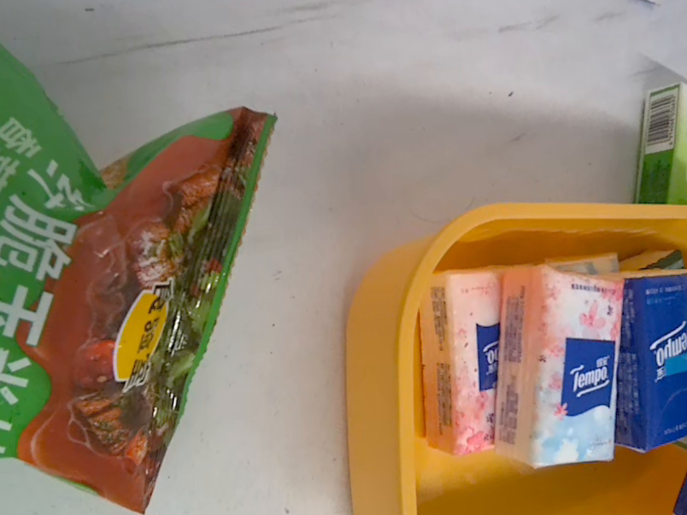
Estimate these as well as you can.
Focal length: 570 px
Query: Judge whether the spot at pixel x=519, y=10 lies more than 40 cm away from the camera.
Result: no
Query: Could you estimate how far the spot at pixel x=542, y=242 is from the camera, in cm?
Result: about 27.0 cm
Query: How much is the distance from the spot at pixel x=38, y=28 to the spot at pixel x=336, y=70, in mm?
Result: about 114 mm
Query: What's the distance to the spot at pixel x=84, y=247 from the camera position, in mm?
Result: about 143 mm
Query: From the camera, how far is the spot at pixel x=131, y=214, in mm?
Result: about 149 mm
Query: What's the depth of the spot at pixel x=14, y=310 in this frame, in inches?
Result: about 5.6 in
